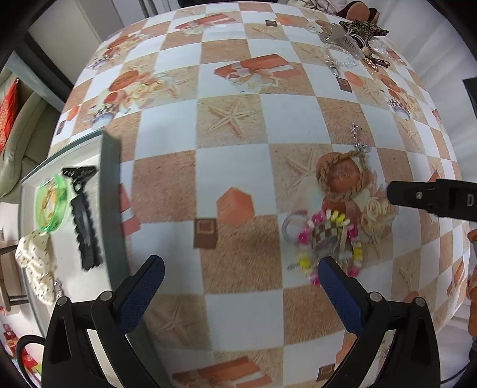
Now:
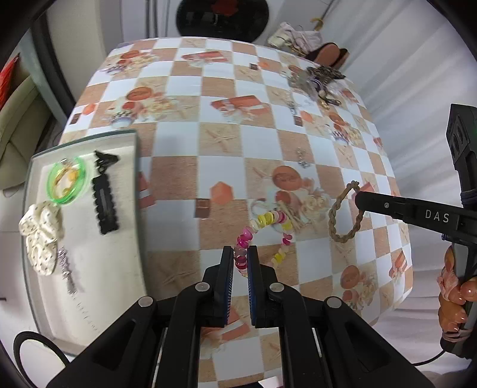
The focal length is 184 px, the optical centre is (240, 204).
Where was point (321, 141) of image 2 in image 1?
[378, 113]
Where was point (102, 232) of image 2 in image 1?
[84, 268]
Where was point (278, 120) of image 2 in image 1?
[316, 83]
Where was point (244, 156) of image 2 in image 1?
[269, 142]
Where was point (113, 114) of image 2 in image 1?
[94, 112]
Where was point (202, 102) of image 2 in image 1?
[202, 71]
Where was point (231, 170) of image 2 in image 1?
[249, 167]
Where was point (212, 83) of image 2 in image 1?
[216, 47]
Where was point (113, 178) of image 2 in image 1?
[92, 197]
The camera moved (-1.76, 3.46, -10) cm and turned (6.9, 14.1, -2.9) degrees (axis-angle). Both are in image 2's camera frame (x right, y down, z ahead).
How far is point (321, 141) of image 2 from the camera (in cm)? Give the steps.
In image 1: (378, 113)
Lens distortion: too large to triangulate
Depth by eye ~ 33.1 cm
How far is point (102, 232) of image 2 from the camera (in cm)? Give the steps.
In image 1: (84, 268)
Lens distortion: too large to triangulate
Depth by eye ~ 17.8 cm
